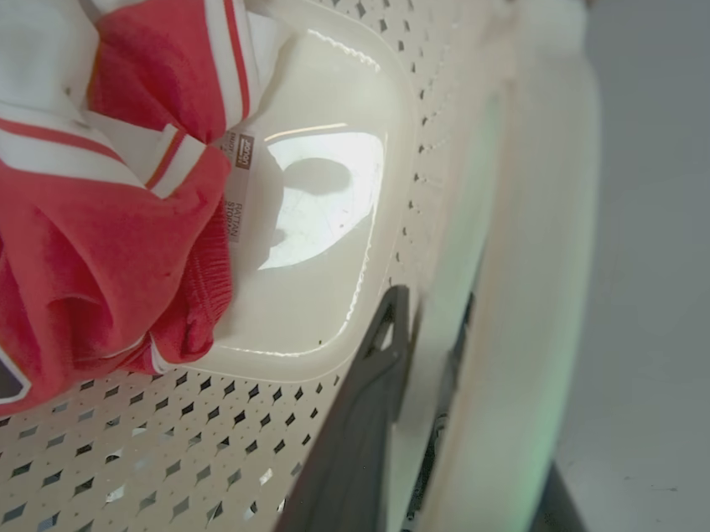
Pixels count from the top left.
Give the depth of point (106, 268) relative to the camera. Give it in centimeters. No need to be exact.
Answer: Looks like 17 cm.
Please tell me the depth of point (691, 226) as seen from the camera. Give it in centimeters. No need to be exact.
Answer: Point (691, 226) sits about 37 cm away.
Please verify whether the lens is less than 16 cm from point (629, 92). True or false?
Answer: False
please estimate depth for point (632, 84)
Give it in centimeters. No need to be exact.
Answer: 36 cm, roughly.
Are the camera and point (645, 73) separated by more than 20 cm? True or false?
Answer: True
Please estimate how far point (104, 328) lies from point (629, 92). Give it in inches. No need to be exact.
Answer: Roughly 18 in in a straight line.
